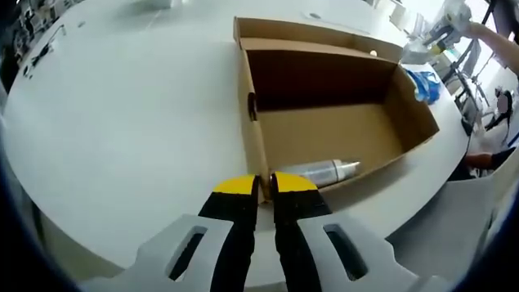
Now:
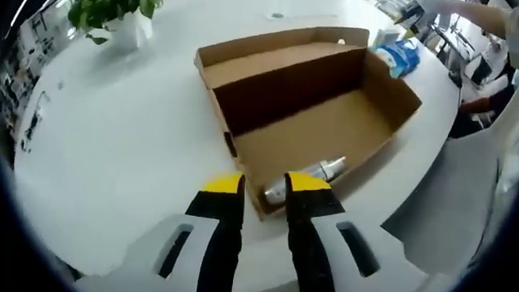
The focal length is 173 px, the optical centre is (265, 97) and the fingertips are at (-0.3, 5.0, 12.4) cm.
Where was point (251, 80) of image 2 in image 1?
[285, 55]
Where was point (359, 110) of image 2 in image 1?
[376, 122]
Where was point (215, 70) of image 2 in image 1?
[249, 40]
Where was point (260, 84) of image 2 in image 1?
[294, 62]
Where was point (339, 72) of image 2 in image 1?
[367, 79]
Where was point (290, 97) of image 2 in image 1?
[316, 88]
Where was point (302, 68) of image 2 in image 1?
[335, 61]
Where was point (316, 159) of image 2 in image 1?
[331, 155]
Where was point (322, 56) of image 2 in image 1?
[356, 55]
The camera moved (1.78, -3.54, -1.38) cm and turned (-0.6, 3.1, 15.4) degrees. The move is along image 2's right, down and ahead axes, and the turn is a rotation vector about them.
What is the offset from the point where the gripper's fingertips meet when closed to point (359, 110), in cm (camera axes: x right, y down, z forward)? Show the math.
Match in image 1: (376, 122)
Lens distortion: too large to triangulate
Estimated depth ≈ 29.3 cm
Right of the camera ≈ 17.8 cm
Down from the camera ≈ 2.4 cm
Offset = (right, down, depth) − fingertips = (17.8, 2.4, 29.3) − (-0.3, 5.0, 12.4) = (18.1, -2.6, 16.9) cm
Would the fingertips close on that exact spot? no
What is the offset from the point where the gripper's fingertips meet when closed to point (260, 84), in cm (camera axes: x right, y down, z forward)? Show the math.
Match in image 1: (294, 62)
Lens distortion: small
With the camera's turn undone = (294, 62) rotated by (0.6, -3.1, -15.4) degrees = (274, 55)
Parallax in y = 55 − 84 = -29 px
Pixels from centre = 55 − 97 = -42 px
Depth = (focal length × move down − pixels from centre × move ahead) ÷ parallax = (173 × (-3.54) − (-42) × (-1.38)) ÷ (-29) = (-612.42 − 57.96) ÷ (-29) = -670.38 ÷ (-29) = 23.1 cm
Right of the camera = (x − centre x) × depth ÷ focal length = (260 − 265) × 23.1 ÷ 173 = -0.7 cm
Down from the camera = (y − centre y) × depth ÷ focal length = (84 − 97) × 23.1 ÷ 173 = -1.7 cm
Offset = (right, down, depth) − fingertips = (-0.7, -1.7, 23.1) − (-0.3, 5.0, 12.4) = (-0.4, -6.7, 10.7) cm
Would the fingertips close on that exact spot? no
